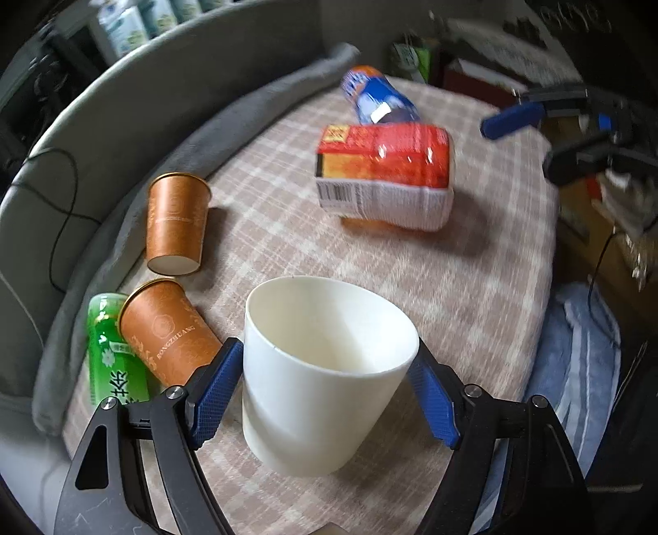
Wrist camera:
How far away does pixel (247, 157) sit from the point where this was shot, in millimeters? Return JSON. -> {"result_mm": 293}
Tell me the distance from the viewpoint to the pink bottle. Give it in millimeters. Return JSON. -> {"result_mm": null}
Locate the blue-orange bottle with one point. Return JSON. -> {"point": [378, 99]}
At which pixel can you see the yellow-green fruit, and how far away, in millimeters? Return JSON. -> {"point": null, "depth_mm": null}
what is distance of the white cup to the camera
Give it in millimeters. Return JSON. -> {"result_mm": 73}
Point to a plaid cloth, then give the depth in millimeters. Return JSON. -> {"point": [473, 296], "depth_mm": 179}
